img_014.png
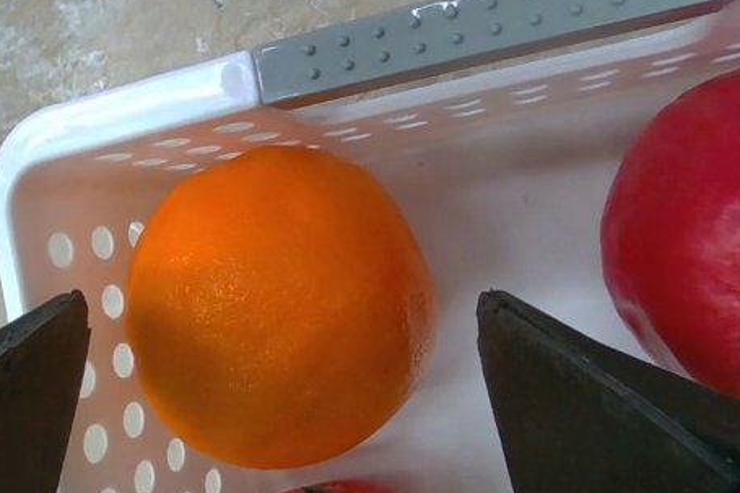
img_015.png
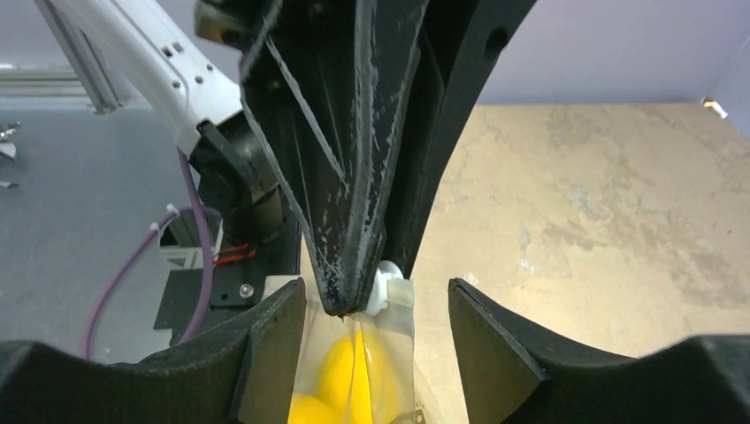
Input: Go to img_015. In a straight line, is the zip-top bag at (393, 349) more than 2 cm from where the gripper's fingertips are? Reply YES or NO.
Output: YES
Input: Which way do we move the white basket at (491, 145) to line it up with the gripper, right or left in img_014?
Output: left
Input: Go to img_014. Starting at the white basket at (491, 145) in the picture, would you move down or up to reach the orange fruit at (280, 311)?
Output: down
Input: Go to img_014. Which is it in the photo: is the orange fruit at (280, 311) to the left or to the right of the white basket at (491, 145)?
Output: left
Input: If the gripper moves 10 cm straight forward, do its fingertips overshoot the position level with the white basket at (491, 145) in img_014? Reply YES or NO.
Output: YES
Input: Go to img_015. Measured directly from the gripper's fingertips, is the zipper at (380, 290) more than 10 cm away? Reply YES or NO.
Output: NO
